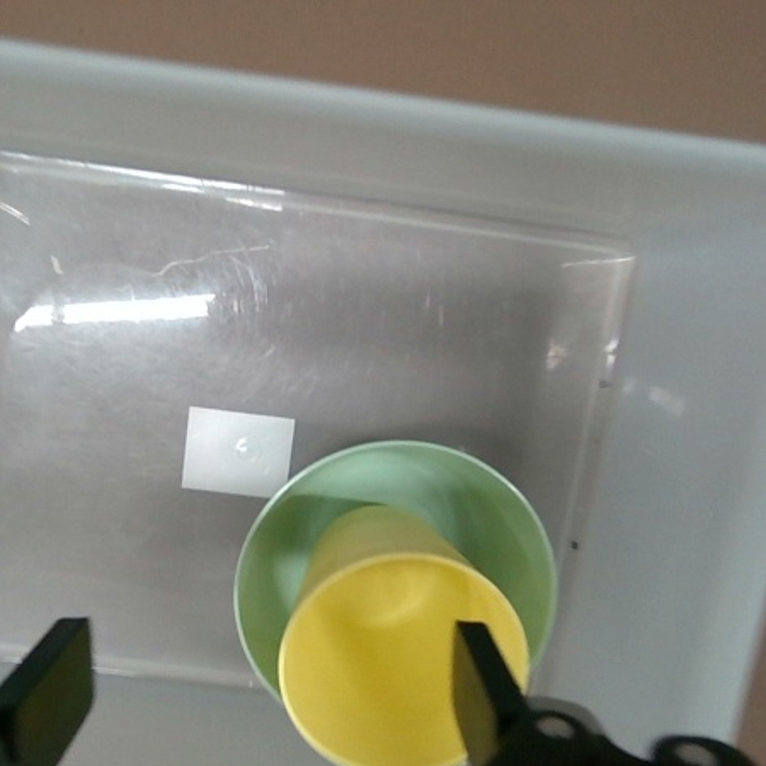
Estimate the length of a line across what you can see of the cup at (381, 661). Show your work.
Actual span ≈ 7.5 cm
Edges: (313, 744), (465, 559)
Span in the image = sqrt((465 - 313)^2 + (744 - 559)^2) = 239 px
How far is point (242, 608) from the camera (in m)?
0.244
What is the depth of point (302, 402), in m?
0.280
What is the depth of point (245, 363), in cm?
27.7
